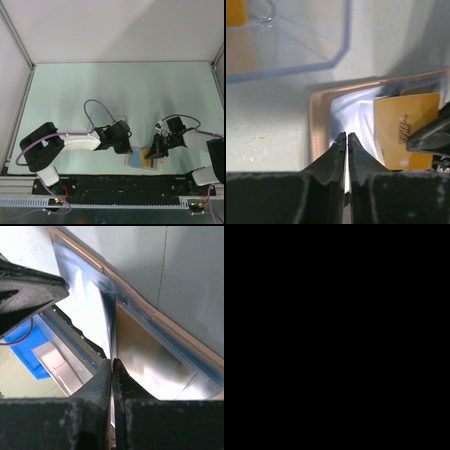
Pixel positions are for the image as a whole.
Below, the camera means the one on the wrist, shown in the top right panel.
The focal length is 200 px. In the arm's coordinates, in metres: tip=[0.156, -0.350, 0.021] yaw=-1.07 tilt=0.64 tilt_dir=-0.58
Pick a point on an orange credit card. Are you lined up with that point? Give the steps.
Orange credit card: at (402, 117)
Where the gripper would land if it went straight down: (337, 128)
Offset right in the picture: about 0.055 m
Offset up in the picture: about -0.002 m
Picture right, in the arm's axes = (cos(yaw), sin(yaw)) = (cos(-1.07), sin(-1.07)) = (0.480, -0.877)
Picture up, in the arm's axes = (-sin(yaw), cos(yaw)) = (0.877, 0.480)
Move = offset right * picture right + offset up * picture up = 0.055 * (0.480, -0.877) + (-0.002) * (0.877, 0.480) = (0.025, -0.049) m
Target = tip + move = (0.156, -0.350) + (0.025, -0.049) = (0.181, -0.399) m
Distance to move = sqrt(0.025^2 + (-0.049)^2) = 0.055 m
Lined up (within 0.02 m)? 0.055 >= 0.02, so no
